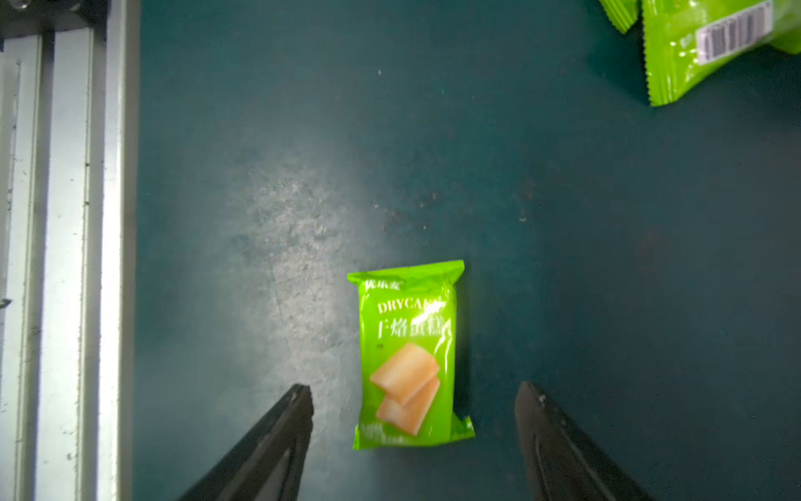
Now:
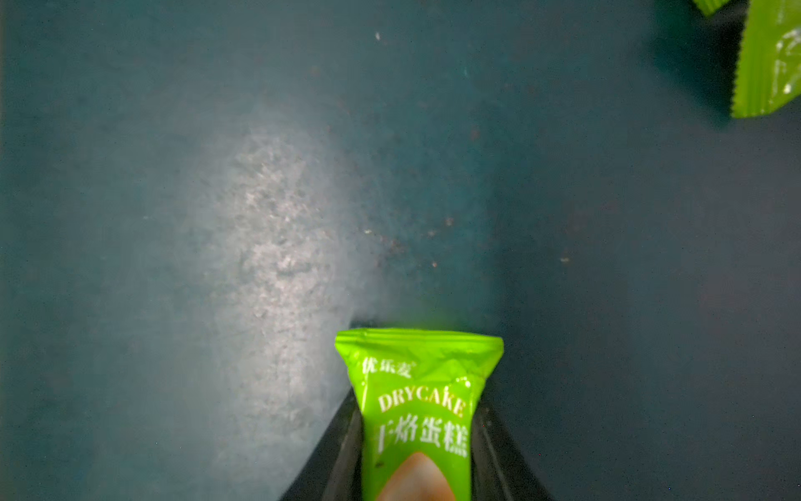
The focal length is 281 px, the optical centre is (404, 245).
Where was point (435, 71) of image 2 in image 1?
[420, 92]
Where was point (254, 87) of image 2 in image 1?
[296, 112]
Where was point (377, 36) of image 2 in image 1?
[379, 72]
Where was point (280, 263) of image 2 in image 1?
[316, 231]
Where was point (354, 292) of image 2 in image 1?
[368, 249]
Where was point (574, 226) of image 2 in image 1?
[530, 195]
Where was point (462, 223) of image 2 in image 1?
[444, 197]
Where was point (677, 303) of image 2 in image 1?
[618, 250]
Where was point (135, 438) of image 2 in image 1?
[220, 353]
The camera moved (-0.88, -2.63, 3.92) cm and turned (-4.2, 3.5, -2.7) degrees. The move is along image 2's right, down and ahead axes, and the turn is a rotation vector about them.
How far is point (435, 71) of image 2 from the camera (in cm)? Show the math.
Match in image 1: (420, 92)
Lens distortion: small, but non-square pixels can throw off triangulation
Depth by eye: about 11.2 cm
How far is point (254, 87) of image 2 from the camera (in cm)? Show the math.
Match in image 1: (296, 112)
Lens distortion: small, but non-square pixels can throw off triangulation
Depth by eye: about 10.5 cm
